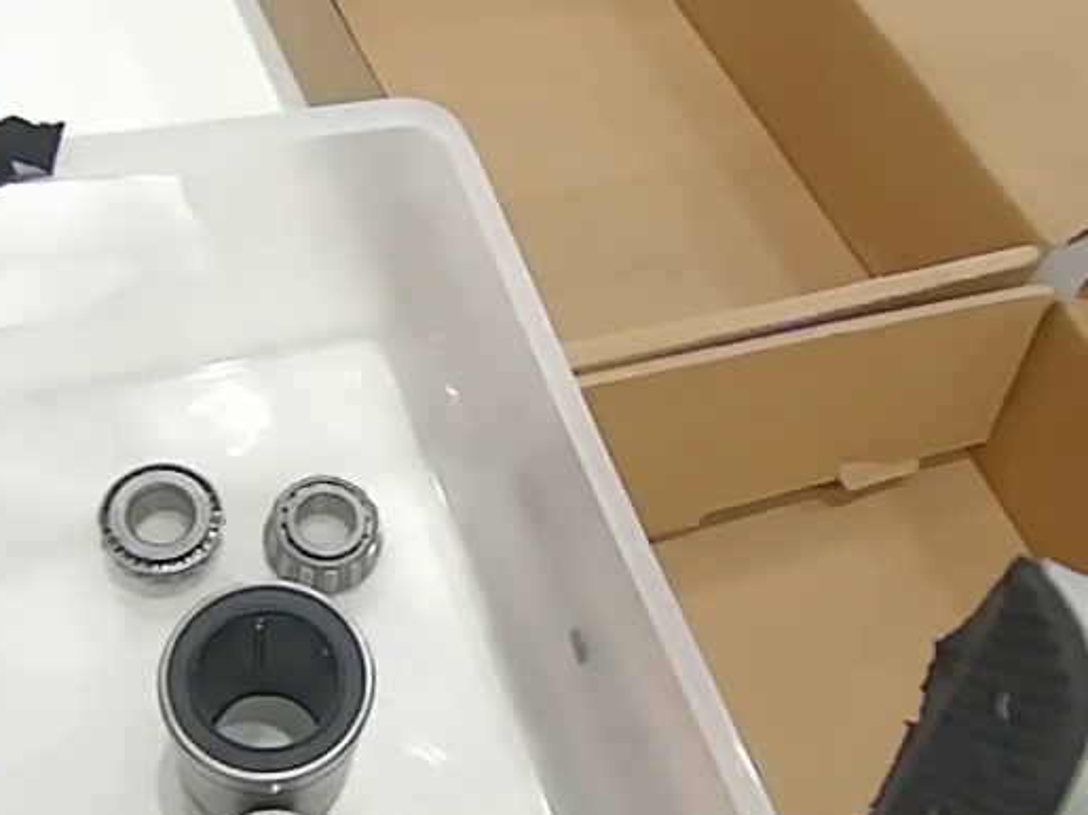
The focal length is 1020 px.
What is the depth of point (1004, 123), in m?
0.38
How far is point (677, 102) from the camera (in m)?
0.46
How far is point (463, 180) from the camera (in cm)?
29.0
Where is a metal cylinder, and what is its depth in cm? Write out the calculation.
Position in the image: (269, 680)
Opposite edges: (259, 584), (274, 808)
Apparent size = √((274 - 259)² + (808 - 584)²) = 225 px
Real size ≈ 5.6 cm
Depth = focal length × real size / apparent size = 1020 × 5.6 / 225 = 25.4 cm
